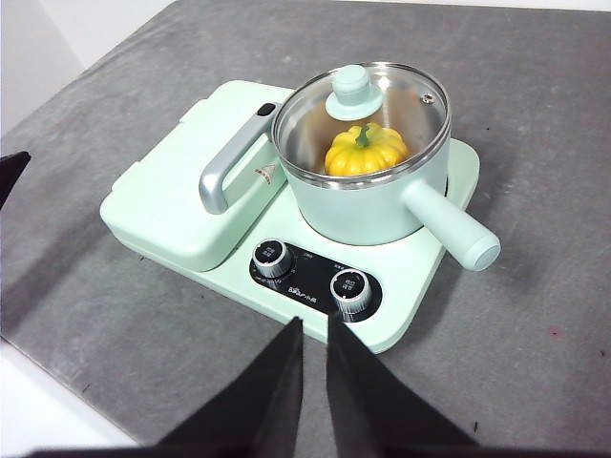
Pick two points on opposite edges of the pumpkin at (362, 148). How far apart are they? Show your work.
Actual size ~ 7.3 cm
Edge pixels: (326, 157), (402, 140)
Size in the image = sqrt((402 - 326)**2 + (157 - 140)**2) = 78 px
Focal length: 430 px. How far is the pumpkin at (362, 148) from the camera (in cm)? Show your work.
Depth = focal length * actual size / size in the image = 430 * 7.3 / 78 = 40.2 cm
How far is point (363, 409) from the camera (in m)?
0.07
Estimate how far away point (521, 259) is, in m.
0.42
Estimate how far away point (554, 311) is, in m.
0.38
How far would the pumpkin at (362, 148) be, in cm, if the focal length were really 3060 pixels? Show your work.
Depth = focal length * actual size / size in the image = 3060 * 7.3 / 78 = 286.4 cm
